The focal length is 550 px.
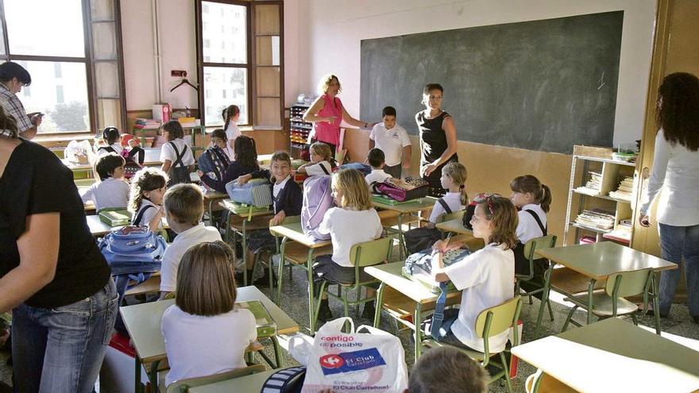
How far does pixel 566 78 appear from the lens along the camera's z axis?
5355 mm

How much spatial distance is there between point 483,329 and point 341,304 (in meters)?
1.89

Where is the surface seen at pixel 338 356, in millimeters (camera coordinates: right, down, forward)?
(-30, 441, 1516)

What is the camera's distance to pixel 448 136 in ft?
16.8

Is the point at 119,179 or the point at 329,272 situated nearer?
the point at 329,272

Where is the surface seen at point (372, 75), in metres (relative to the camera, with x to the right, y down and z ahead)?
(0.34, -1.77, 8.02)

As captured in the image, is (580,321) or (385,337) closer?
(385,337)

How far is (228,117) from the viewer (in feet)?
23.2

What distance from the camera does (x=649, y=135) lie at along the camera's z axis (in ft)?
13.6

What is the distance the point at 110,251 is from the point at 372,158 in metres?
2.51

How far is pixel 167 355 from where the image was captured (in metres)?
1.96

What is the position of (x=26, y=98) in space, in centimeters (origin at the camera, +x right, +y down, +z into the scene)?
(-465, -141, 794)

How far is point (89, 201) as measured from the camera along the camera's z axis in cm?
435

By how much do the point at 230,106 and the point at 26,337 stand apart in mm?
5721

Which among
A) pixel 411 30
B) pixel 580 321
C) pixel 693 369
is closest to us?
pixel 693 369

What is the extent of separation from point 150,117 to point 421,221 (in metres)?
5.18

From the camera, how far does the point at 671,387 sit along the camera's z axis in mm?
1857

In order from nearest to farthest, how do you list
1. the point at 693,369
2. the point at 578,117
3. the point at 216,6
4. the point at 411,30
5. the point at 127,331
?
the point at 693,369, the point at 127,331, the point at 578,117, the point at 411,30, the point at 216,6

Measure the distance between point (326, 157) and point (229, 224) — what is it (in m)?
1.07

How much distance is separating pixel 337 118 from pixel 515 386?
12.4 ft

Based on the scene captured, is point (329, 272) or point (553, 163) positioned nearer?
point (329, 272)

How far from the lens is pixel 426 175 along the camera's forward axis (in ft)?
17.4

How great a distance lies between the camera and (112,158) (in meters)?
4.12
